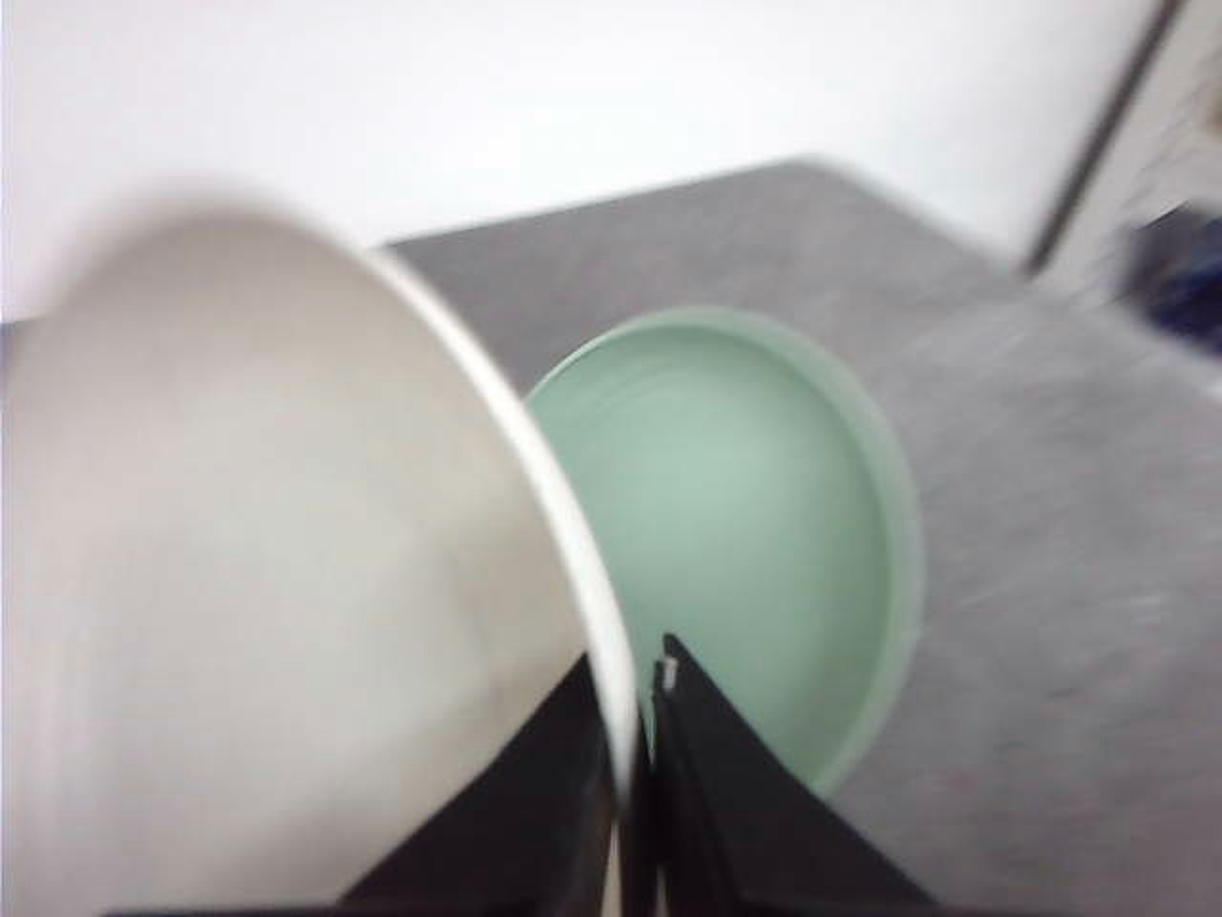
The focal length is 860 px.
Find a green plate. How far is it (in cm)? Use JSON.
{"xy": [739, 478], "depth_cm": 35.7}
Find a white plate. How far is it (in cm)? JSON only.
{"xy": [302, 572], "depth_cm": 17.5}
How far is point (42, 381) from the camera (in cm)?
18.1
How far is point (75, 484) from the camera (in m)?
0.19
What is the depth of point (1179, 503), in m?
0.60
